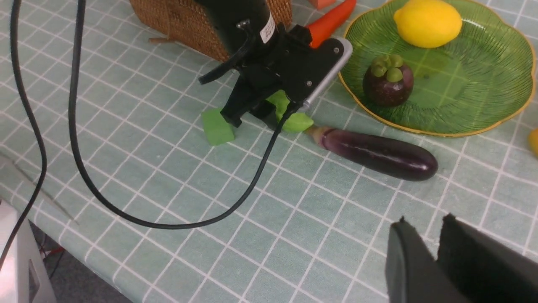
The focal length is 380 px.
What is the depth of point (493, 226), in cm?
42.7
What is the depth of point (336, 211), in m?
0.454
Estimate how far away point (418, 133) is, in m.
0.468
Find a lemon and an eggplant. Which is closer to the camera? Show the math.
Lemon: pixel (428, 21), depth ≈ 51.2 cm
Eggplant: pixel (393, 157), depth ≈ 44.4 cm
Depths: 44.4 < 51.2
Closer to the camera: eggplant
